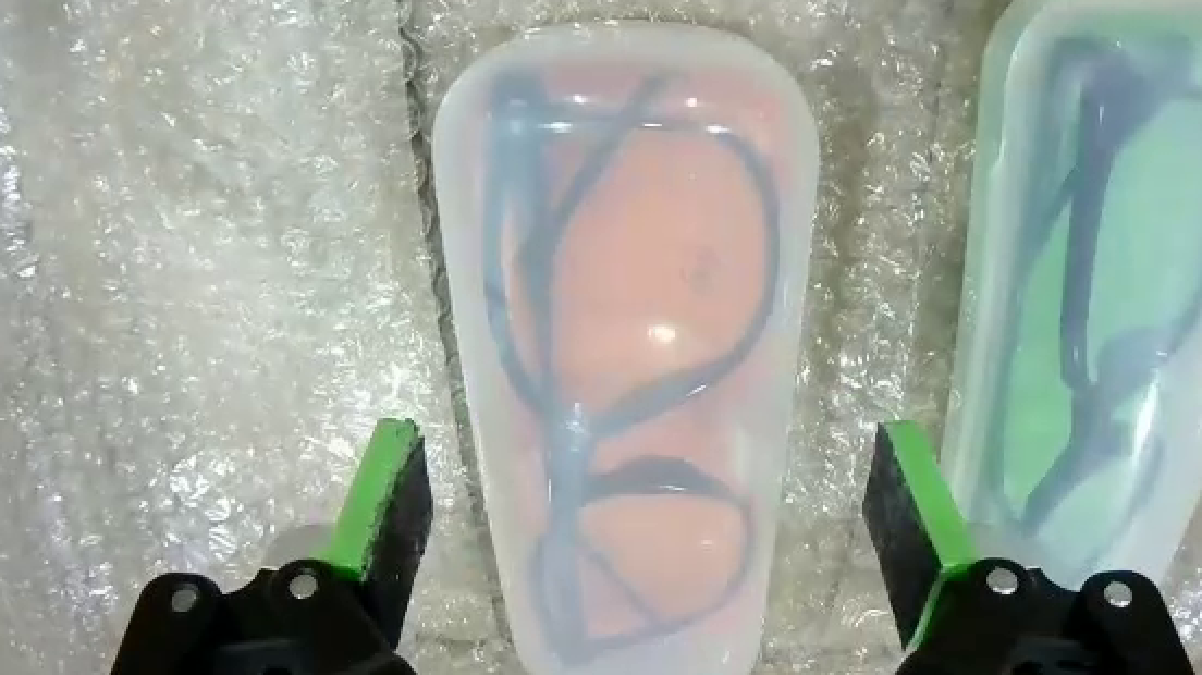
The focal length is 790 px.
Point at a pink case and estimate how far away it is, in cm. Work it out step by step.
Pixel: (626, 366)
Edges: (464, 369), (795, 369)
Size in the image = 795 - 464 = 331 px
True size ≈ 6.7 cm
Depth = focal length * true size / size in the image = 790 * 6.7 / 331 = 16.0 cm
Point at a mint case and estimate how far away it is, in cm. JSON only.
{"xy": [1111, 301], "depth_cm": 12.3}
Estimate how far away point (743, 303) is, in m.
0.150
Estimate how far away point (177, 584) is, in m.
0.084
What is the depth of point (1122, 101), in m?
0.111
